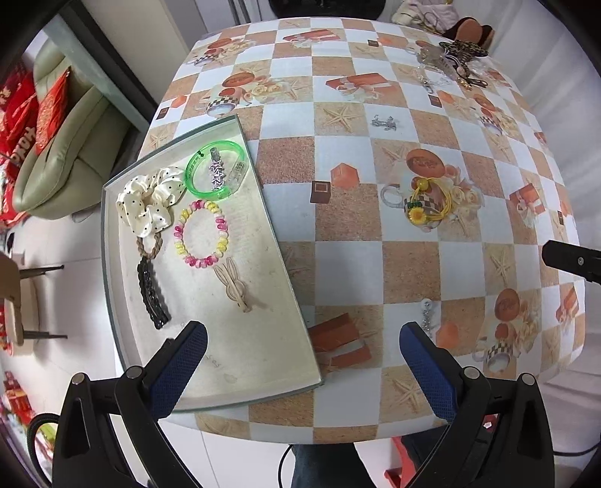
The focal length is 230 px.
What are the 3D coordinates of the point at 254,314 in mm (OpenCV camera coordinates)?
(-47, 55, 214)

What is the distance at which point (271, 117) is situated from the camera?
258mm

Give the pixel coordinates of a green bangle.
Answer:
(190, 177)

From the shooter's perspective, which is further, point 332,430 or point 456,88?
point 456,88

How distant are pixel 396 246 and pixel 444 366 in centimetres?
16.8

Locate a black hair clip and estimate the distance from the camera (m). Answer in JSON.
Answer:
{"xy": [151, 296], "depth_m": 0.206}

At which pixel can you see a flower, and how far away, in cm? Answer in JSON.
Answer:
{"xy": [417, 216], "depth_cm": 22.1}

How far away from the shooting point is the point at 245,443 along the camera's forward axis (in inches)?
26.77

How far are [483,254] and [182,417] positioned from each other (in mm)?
405

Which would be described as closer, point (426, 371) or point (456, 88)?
point (426, 371)

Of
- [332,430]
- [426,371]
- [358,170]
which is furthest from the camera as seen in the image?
[358,170]

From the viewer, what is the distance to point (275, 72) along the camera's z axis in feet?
0.901

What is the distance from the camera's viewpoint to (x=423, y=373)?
77mm

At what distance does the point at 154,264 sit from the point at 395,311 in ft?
0.869

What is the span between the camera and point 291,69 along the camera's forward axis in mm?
274

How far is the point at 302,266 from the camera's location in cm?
22.4

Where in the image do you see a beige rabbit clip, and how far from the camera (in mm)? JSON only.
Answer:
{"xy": [233, 287], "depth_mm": 216}

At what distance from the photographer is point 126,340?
19.8cm

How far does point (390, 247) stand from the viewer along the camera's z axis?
22.2cm

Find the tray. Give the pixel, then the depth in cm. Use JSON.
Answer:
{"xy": [259, 386], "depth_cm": 20.1}

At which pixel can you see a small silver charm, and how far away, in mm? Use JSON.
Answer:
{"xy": [426, 315], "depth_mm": 208}

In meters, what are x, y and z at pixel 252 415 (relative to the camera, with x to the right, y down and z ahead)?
(-0.052, 0.165, 0.195)

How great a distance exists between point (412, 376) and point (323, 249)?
6.41 inches
